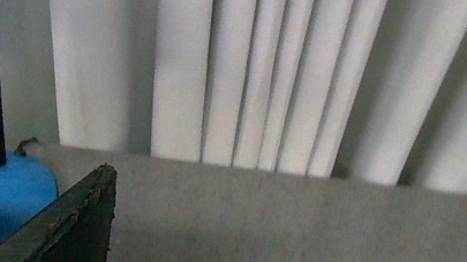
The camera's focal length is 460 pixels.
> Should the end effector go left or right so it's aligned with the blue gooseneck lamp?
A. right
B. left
B. left
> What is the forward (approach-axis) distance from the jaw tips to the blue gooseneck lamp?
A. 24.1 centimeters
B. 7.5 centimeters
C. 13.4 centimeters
A. 24.1 centimeters
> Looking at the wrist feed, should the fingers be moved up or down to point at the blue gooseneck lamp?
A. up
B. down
B. down
